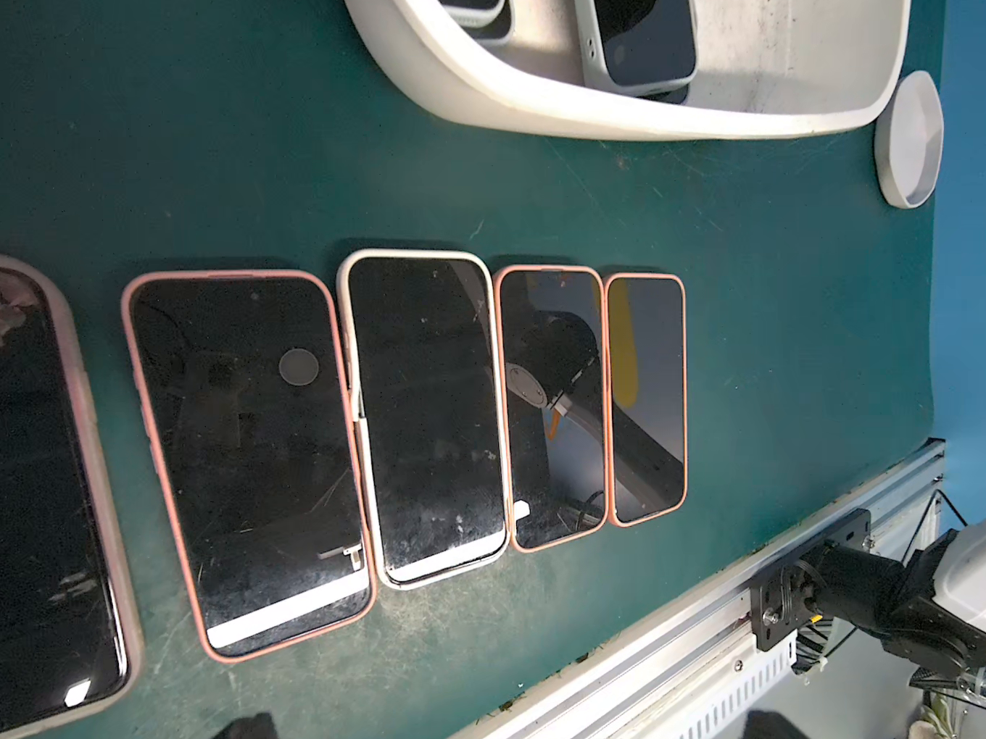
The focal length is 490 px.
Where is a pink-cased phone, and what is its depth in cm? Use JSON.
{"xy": [165, 274], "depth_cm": 18.1}
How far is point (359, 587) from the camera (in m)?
0.23
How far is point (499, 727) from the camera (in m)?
0.29
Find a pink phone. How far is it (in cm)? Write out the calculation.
Pixel: (644, 298)
Edge pixels: (643, 273), (647, 519)
Apparent size = √((647 − 643)² + (519 − 273)²) = 246 px
Actual size ≈ 15.4 cm
Depth = focal length × actual size ÷ apparent size = 490 × 15.4 ÷ 246 = 30.7 cm
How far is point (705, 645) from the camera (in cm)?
39.5
